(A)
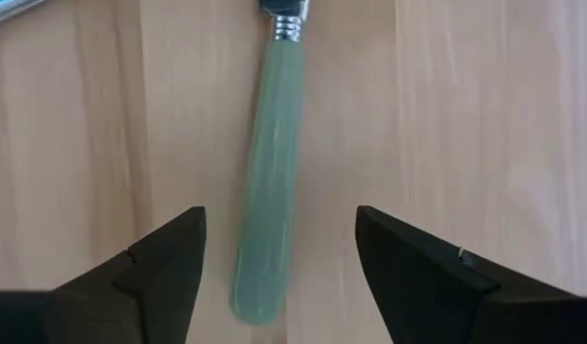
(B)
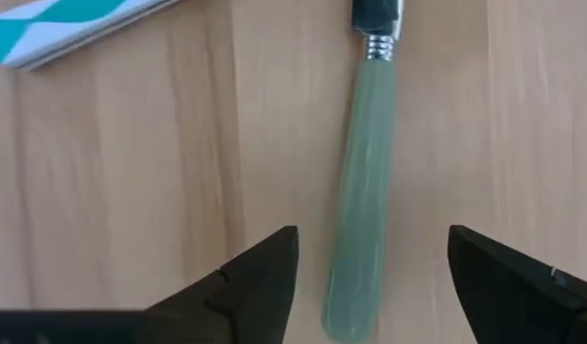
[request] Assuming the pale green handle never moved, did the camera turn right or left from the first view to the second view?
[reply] left
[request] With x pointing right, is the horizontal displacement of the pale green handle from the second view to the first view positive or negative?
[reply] negative
